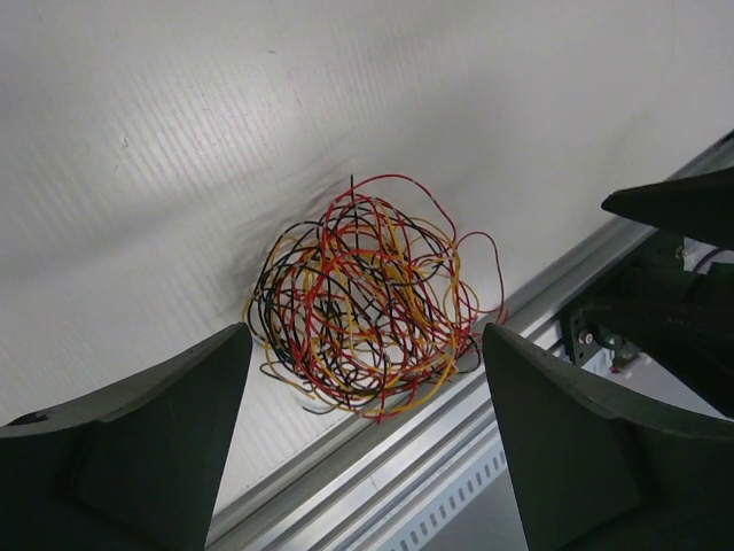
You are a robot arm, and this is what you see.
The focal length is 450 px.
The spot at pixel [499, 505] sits 444 millimeters from the camera.
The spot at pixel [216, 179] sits 227 millimeters from the camera.
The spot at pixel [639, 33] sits 356 millimeters from the camera.
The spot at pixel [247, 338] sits 149 millimeters from the camera.
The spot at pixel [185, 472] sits 99 millimeters from the camera.
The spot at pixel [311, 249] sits 245 millimeters from the camera.
